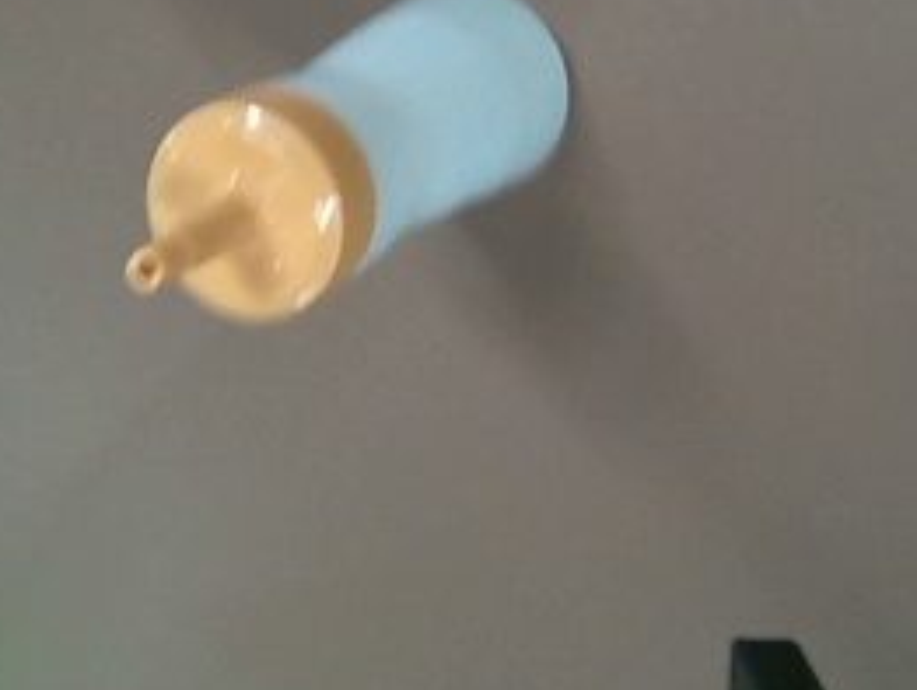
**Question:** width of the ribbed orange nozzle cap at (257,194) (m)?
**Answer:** About 0.057 meters.

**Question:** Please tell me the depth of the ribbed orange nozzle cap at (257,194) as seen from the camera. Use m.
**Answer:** About 0.323 meters.

